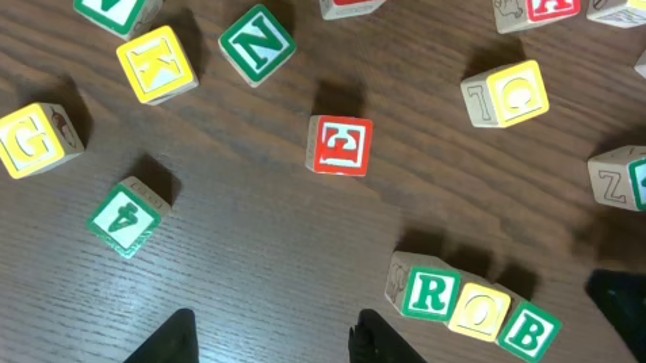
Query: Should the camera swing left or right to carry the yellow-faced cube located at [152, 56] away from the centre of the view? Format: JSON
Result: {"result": "right"}
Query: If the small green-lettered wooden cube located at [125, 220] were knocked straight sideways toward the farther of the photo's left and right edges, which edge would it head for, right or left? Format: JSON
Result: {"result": "right"}
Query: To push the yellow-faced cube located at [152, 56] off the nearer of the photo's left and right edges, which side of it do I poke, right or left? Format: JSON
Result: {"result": "right"}
